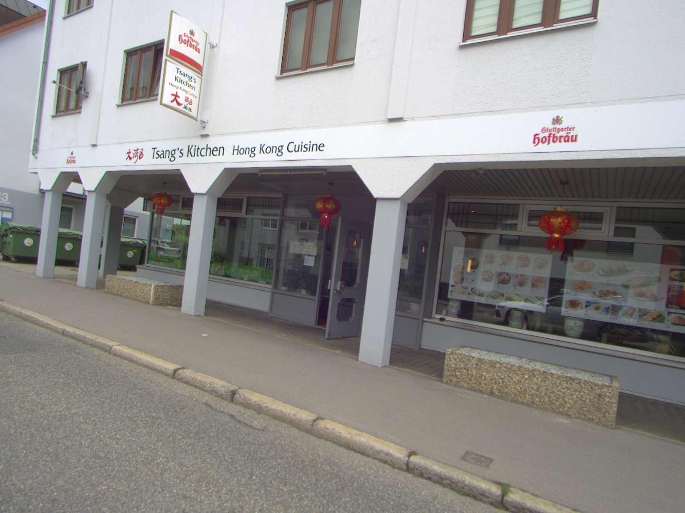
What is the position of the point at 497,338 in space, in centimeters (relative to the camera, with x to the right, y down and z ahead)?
(282, 145, 769)

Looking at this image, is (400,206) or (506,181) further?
(506,181)

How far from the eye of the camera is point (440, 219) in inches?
336

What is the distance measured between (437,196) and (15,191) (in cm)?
2043

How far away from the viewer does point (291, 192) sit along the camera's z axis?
1044cm

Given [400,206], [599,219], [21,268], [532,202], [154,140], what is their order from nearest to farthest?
1. [400,206]
2. [532,202]
3. [599,219]
4. [154,140]
5. [21,268]

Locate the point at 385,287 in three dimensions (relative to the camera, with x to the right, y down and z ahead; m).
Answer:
(0.64, 0.45, 6.33)

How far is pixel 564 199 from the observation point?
7492mm

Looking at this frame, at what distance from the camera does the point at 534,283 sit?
767 cm

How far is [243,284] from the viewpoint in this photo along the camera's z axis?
11316 millimetres

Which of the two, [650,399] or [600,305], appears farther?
[600,305]

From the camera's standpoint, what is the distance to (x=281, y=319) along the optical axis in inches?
405

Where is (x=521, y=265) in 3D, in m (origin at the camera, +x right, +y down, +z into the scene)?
(3.32, 0.17, 7.83)

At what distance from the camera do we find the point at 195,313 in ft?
28.1

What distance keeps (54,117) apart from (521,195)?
12.7 meters

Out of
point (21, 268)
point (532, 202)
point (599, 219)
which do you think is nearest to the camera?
point (532, 202)

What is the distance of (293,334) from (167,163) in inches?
181

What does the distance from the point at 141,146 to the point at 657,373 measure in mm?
10934

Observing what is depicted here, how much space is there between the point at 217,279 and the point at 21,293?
14.8ft

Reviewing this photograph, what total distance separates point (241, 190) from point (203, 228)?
311 centimetres

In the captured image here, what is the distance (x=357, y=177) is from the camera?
796cm

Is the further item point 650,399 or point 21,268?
point 21,268

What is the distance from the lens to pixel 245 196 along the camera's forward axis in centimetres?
1165
